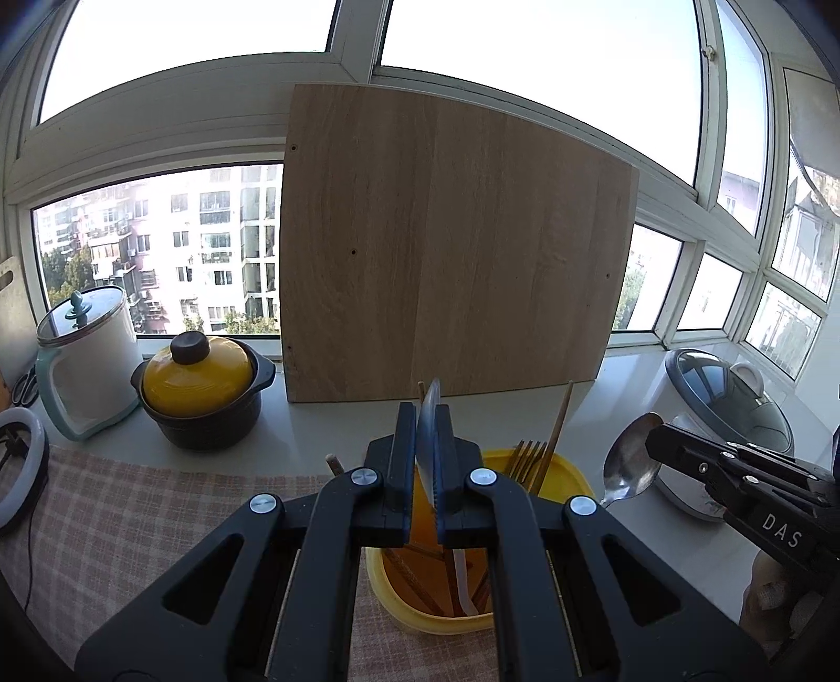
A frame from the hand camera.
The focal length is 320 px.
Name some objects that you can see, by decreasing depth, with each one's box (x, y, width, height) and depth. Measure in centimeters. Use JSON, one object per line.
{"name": "wooden board", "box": [280, 85, 358, 316], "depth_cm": 40.4}
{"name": "brown fork", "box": [471, 441, 77, 171], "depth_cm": 20.7}

